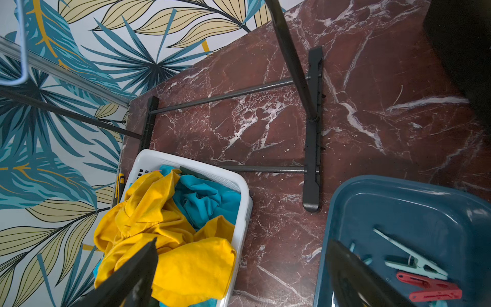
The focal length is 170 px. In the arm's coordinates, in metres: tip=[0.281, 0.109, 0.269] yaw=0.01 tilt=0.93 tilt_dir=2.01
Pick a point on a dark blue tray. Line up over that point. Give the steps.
Dark blue tray: pixel (437, 219)
Where the gripper would land: (312, 229)
Gap right in the picture: about 0.162 m
Gap up in the picture: about 0.017 m
Picture right, in the arm's axes = (cos(yaw), sin(yaw)) = (cos(0.01), sin(0.01)) = (1.000, 0.010)
Picture up, in the arm's axes = (-sin(yaw), cos(yaw)) = (-0.010, 1.000)
Move = gap right * picture right + gap up * picture up = 0.162 * (1.000, 0.010) + 0.017 * (-0.010, 1.000) = (0.162, 0.019) m
Goal = tip + move = (0.281, 0.109) + (0.162, 0.019) = (0.443, 0.128) m
Distance to move = sqrt(0.162^2 + 0.019^2) = 0.163 m
Lined up to begin with (within 0.02 m)? 0.163 >= 0.02, so no
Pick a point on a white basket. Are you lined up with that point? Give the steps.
White basket: pixel (151, 159)
Where the gripper would land: (312, 229)
Gap right in the picture: about -0.366 m
Gap up in the picture: about 0.151 m
Picture right, in the arm's axes = (cos(yaw), sin(yaw)) = (cos(0.01), sin(0.01)) = (1.000, 0.010)
Picture up, in the arm's axes = (-sin(yaw), cos(yaw)) = (-0.010, 1.000)
Move = gap right * picture right + gap up * picture up = -0.366 * (1.000, 0.010) + 0.151 * (-0.010, 1.000) = (-0.368, 0.147) m
Goal = tip + move = (0.281, 0.109) + (-0.368, 0.147) = (-0.087, 0.256) m
Distance to move = sqrt((-0.368)^2 + 0.147^2) = 0.396 m
Lined up (within 0.02 m)? 0.396 >= 0.02, so no
